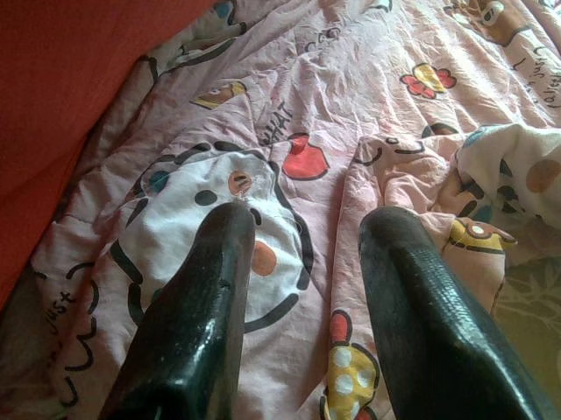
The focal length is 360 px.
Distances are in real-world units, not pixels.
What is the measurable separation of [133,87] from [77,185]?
15.2 centimetres

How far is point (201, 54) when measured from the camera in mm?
490

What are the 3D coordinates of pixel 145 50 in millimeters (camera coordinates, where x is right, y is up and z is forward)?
(-163, 193, 425)

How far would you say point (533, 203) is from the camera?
30.6cm

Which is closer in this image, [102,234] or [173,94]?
[102,234]

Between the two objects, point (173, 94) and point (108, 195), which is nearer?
point (108, 195)

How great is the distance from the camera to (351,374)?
268 mm

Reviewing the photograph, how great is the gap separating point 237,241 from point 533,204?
0.322 meters

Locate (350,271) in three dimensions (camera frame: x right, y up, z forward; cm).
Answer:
(6.2, -5.4, 31.6)

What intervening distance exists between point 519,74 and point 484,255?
1.702 ft

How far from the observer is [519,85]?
60.2 cm

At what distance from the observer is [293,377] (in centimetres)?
27.9

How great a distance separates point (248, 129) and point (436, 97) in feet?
1.034

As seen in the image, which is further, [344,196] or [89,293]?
[344,196]

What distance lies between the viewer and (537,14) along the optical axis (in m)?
0.754

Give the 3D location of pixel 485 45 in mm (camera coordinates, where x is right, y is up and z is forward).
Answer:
(389, 314, 667)

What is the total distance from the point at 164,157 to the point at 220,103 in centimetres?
10.2

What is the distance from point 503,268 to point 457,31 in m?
0.583

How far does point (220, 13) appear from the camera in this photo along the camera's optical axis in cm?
52.4

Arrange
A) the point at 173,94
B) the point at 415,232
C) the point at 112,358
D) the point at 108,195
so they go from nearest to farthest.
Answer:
the point at 415,232 → the point at 112,358 → the point at 108,195 → the point at 173,94

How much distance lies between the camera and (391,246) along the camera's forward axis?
3.07 inches

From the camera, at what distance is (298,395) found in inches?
10.83

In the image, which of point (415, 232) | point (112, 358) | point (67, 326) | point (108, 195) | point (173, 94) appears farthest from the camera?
point (173, 94)
